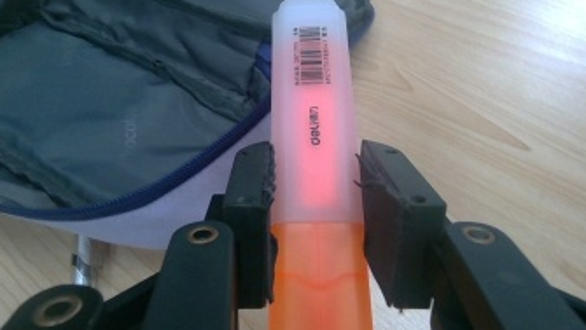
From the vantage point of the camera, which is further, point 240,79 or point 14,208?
point 240,79

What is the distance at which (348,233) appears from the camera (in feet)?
0.300

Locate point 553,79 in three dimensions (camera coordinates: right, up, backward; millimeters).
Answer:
(159, 52, -233)

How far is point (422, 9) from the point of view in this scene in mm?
264

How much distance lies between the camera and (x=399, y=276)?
0.078 meters

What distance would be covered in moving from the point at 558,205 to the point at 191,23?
0.223 meters

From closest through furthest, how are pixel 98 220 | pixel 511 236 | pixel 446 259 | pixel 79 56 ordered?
pixel 446 259 < pixel 98 220 < pixel 511 236 < pixel 79 56

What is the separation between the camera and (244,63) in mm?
214

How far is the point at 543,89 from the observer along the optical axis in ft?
0.753

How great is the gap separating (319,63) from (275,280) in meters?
0.072

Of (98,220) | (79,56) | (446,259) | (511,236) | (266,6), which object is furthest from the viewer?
(79,56)

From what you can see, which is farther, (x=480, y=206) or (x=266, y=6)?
(x=266, y=6)

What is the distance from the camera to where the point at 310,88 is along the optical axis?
0.388 ft

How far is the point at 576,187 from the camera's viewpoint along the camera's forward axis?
0.657 feet

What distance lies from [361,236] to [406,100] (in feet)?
0.511

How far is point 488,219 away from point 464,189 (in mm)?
18

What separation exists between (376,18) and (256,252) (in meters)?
0.229

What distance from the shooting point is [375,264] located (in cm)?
8.7

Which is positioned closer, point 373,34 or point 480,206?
point 480,206

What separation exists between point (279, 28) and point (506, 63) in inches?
6.72

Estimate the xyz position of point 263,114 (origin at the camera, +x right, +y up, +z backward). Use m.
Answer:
(-0.014, 0.023, -0.174)

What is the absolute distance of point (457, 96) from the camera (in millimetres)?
229

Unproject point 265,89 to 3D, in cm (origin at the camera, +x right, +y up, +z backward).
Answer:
(-1.5, 4.1, -20.7)
